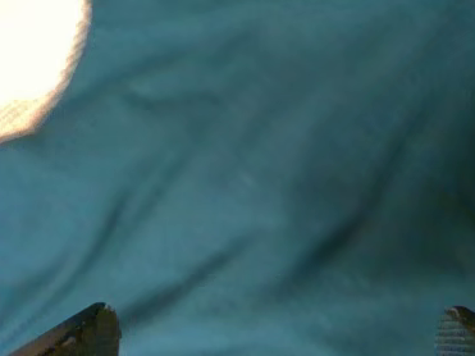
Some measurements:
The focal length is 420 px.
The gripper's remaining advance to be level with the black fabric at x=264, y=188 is 12 cm.
